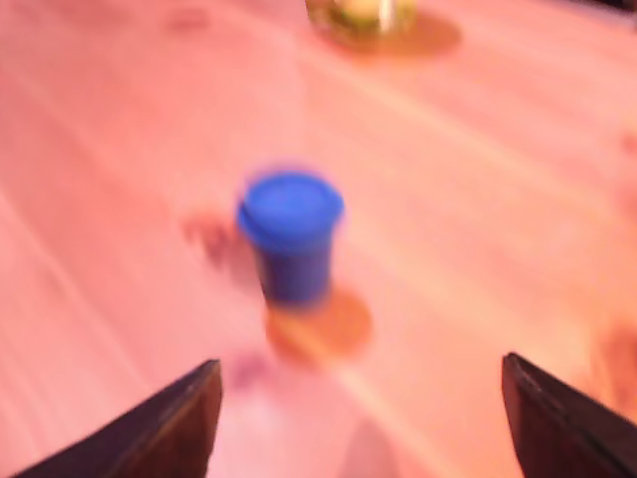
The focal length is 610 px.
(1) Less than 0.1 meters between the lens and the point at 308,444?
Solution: No.
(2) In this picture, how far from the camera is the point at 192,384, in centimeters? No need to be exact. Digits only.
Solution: 12
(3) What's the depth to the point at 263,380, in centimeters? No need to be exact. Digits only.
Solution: 19
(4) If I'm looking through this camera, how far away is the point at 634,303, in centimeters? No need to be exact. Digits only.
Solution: 21
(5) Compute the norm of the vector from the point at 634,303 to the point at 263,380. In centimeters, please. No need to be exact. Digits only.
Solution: 13
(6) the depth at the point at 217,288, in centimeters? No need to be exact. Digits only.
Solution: 23
